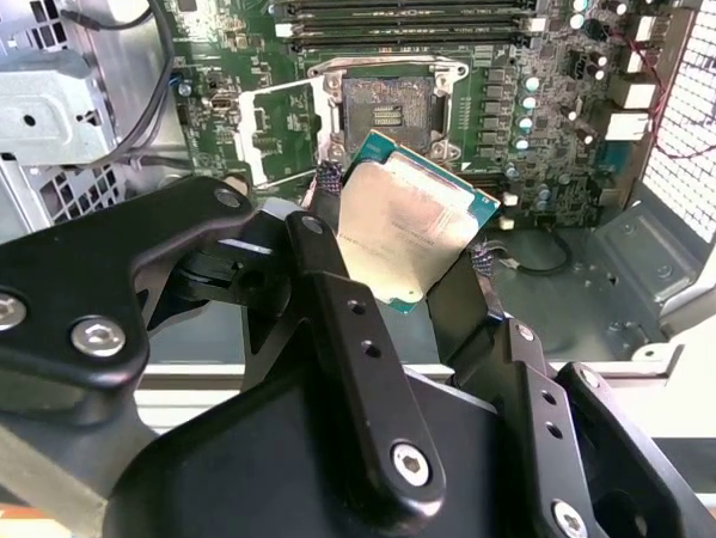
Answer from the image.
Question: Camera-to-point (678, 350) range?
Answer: 239 millimeters

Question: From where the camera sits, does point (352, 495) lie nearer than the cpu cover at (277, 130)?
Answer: yes

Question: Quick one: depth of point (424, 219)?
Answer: 141 millimeters

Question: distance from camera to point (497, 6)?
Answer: 277 millimeters

